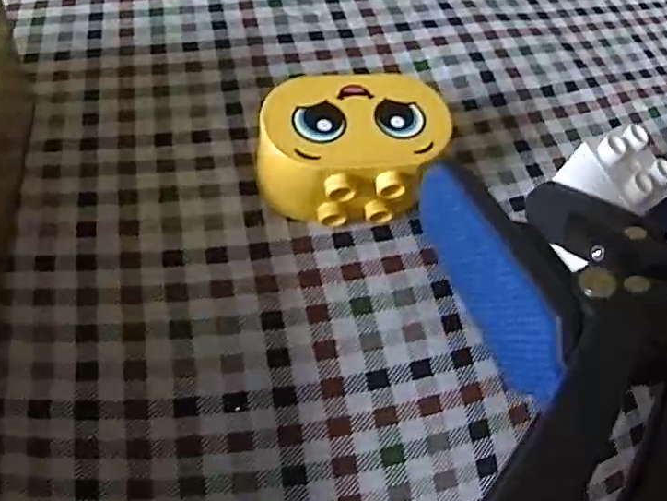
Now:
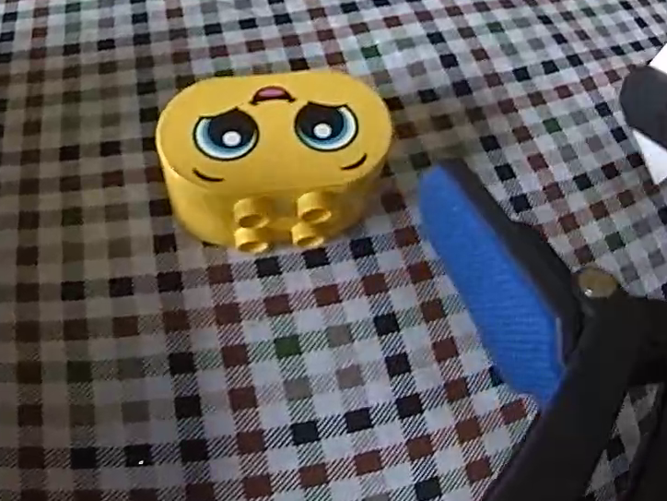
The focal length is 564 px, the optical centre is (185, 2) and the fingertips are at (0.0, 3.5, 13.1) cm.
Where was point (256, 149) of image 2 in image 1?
[344, 134]
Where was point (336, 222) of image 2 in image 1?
[404, 200]
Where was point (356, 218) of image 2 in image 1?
[414, 201]
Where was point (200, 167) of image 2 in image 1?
[300, 147]
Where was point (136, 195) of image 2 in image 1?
[226, 177]
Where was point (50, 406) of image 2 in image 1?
[153, 361]
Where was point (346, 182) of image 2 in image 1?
[418, 164]
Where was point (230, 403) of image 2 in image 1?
[315, 354]
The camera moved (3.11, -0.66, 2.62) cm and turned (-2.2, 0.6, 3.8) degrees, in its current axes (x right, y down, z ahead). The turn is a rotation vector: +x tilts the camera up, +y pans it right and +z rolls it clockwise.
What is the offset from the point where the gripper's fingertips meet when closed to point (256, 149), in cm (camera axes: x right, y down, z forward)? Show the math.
Same point in image 1: (344, 134)
Lens distortion: too large to triangulate
Depth by eye ≈ 13.9 cm
Right of the camera = (x − centre x) × depth / focal length = (256 − 185) × 13.9 / 564 = 1.7 cm
Down from the camera = (y − centre y) × depth / focal length = (149 − 2) × 13.9 / 564 = 3.6 cm
Offset = (right, down, depth) − fingertips = (1.7, 3.6, 13.9) − (0.0, 3.5, 13.1) = (1.7, 0.1, 0.8) cm
Is that point where the fingertips would close? maybe
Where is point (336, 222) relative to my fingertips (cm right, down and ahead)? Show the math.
Same point in image 1: (404, 200)
Lens distortion: too large to triangulate
Depth by eye ≈ 14.2 cm
Right of the camera ≈ 4.1 cm
Down from the camera ≈ 6.0 cm
Offset = (right, down, depth) − fingertips = (4.1, 6.0, 14.2) − (0.0, 3.5, 13.1) = (4.1, 2.5, 1.1) cm
Is that point where the fingertips would close? no
